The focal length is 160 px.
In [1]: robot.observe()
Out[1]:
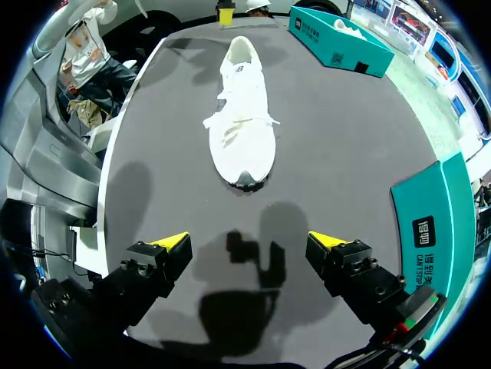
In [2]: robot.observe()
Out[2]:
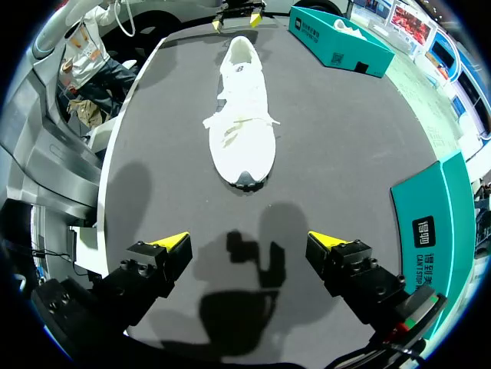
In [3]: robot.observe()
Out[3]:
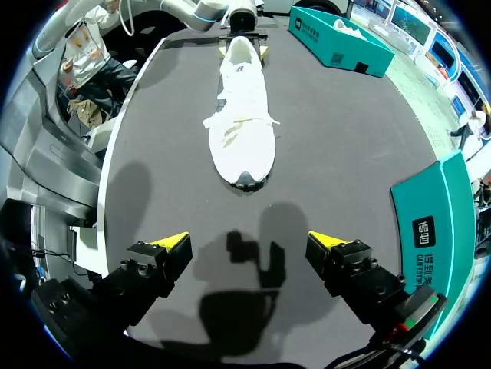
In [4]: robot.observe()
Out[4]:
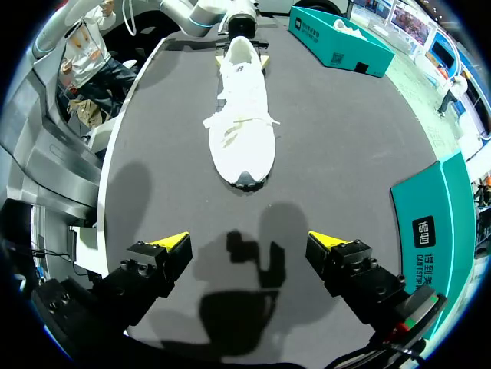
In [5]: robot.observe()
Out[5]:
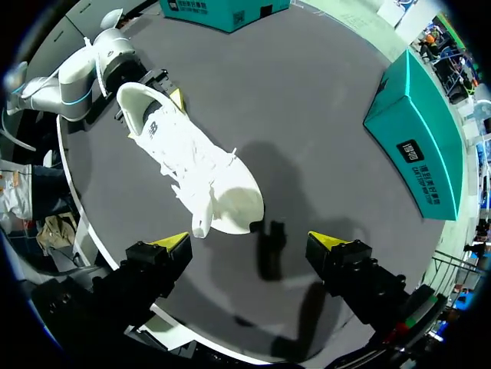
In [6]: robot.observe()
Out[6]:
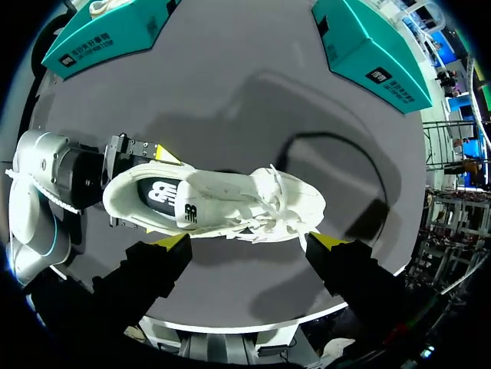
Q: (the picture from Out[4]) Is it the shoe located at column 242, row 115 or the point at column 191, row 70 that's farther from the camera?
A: the point at column 191, row 70
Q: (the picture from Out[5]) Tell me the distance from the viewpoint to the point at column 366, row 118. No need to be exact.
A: 27 cm
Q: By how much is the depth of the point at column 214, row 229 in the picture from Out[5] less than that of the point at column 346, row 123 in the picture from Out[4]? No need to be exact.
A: 4 cm
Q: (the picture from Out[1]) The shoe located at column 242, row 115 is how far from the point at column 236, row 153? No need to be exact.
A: 5 cm
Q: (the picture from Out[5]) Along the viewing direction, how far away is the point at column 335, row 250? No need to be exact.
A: 7 cm
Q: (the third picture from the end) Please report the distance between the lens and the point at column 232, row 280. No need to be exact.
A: 21 cm
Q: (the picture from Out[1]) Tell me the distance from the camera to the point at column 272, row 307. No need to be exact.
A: 19 cm
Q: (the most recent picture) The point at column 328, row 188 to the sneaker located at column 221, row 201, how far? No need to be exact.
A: 21 cm
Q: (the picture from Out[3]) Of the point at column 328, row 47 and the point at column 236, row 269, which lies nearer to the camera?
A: the point at column 236, row 269
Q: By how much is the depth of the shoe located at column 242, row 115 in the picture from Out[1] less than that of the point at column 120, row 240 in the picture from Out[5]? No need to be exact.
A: 5 cm
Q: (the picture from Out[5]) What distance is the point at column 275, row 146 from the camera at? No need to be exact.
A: 27 cm
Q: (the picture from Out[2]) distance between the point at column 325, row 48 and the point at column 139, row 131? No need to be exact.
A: 57 cm
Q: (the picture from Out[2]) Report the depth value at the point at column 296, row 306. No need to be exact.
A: 19 cm
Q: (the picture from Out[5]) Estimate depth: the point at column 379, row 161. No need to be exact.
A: 27 cm
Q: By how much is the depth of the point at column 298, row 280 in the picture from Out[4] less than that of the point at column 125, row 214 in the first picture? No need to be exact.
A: 4 cm
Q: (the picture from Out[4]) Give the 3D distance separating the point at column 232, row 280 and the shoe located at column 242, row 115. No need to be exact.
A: 24 cm
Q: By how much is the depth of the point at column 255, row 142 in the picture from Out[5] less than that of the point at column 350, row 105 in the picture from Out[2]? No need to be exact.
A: 5 cm
